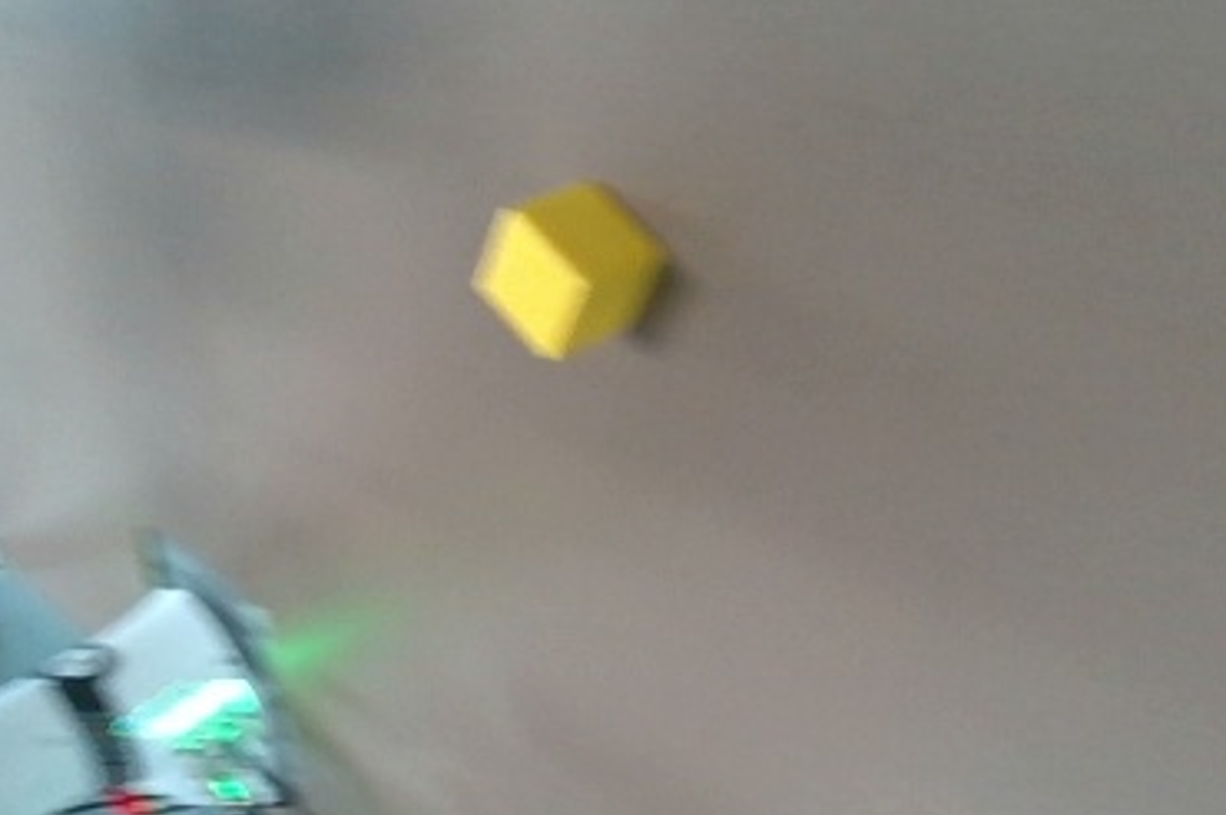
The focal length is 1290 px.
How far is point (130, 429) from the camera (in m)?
1.082
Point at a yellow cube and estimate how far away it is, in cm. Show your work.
Position in the image: (568, 270)
Endpoints: (507, 324), (629, 212)
Apparent span = √((629 - 507)² + (324 - 212)²) = 166 px
True span ≈ 7.1 cm
Depth = focal length · true span / apparent span = 1290 · 7.1 / 166 = 55.2 cm
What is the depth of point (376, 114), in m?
0.653
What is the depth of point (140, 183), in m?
0.878
